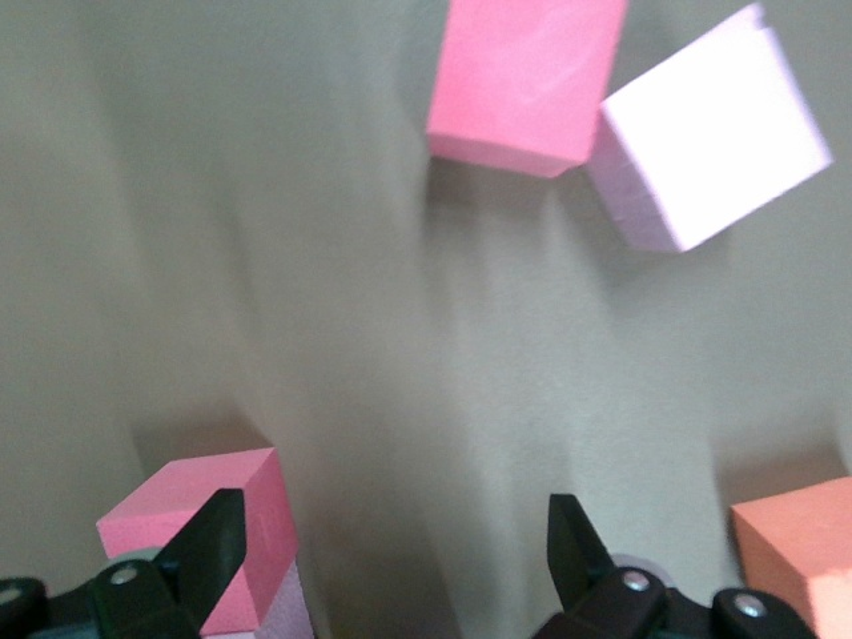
Which direction, right or left, do you sweep the pink block seen at (525, 65) to get it farther from the gripper, as the camera sees it?

right

When the gripper slides sideways to push the pink block seen at (525, 65), which side of the gripper trails, left or right, from the camera's view?

left

Which side of the image centre is crowded by the orange block seen at (794, 535), left or right?

right

If you stood beside the camera facing the same way as the lens, which side is the cube seen at (711, 133) on, right or left?

right

